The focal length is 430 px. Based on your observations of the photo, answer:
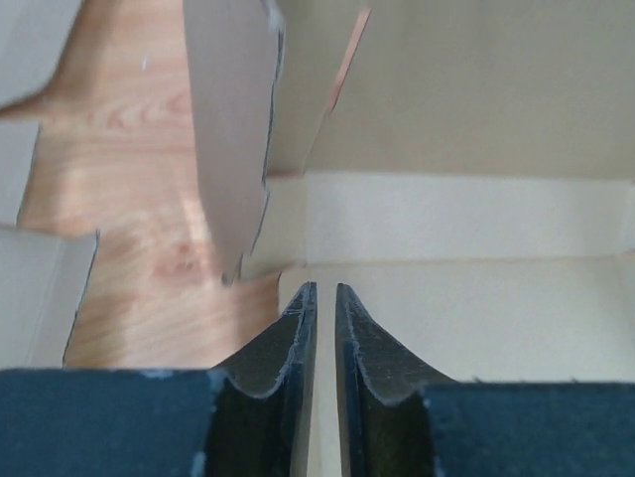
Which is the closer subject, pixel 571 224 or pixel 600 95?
pixel 600 95

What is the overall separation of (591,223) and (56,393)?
1.231ft

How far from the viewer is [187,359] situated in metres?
0.252

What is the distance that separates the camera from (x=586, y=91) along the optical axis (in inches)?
8.59

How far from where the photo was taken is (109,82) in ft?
0.922

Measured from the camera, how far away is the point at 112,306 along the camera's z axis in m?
0.250

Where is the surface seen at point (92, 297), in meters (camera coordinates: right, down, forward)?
(-0.130, 0.034, 0.249)

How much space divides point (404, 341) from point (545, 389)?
0.842ft

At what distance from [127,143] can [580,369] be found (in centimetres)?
34.9

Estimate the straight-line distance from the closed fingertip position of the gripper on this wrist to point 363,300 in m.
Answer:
0.134

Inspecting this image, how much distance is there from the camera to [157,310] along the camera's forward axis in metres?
0.255

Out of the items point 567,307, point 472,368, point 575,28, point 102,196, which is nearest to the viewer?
point 575,28

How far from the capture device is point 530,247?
0.315 meters

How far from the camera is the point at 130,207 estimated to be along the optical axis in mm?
265

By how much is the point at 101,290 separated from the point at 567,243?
12.74 inches

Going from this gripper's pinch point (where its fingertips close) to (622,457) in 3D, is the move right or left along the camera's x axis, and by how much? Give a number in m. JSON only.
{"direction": "right", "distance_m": 0.019}

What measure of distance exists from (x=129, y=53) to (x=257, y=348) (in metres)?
0.271

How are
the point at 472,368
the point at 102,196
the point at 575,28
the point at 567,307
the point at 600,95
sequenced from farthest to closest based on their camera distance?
the point at 567,307
the point at 472,368
the point at 102,196
the point at 600,95
the point at 575,28

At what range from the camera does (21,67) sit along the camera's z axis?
24.9 cm

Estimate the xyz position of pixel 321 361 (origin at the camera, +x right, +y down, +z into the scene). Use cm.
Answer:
(0.3, 7.6, 26.5)

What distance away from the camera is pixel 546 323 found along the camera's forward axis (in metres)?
0.306

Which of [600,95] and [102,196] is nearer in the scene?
[600,95]

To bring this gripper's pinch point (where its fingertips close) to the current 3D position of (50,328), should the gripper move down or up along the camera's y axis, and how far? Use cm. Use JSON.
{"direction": "down", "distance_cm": 3.0}

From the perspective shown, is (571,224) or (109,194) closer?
(109,194)

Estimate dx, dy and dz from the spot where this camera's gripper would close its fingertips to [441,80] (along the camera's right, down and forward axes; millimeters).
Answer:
(58, -96, 58)

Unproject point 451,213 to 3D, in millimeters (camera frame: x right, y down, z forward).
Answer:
(97, -18, 305)

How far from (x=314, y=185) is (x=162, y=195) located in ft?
0.314
